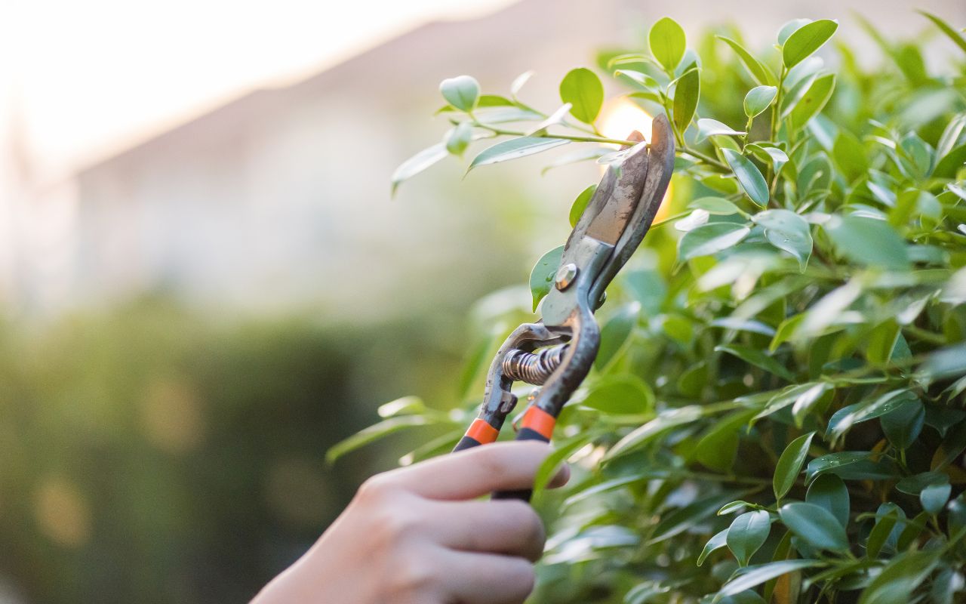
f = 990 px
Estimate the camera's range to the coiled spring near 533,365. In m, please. Roughly 0.312 metres
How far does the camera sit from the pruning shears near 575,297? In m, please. Roughly 0.314 metres
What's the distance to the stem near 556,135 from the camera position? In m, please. Roughly 0.326 metres
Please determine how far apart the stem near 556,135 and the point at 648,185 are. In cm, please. Roughly 3.8 centimetres
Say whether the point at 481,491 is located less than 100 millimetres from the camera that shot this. No
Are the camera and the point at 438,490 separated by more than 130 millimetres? Yes
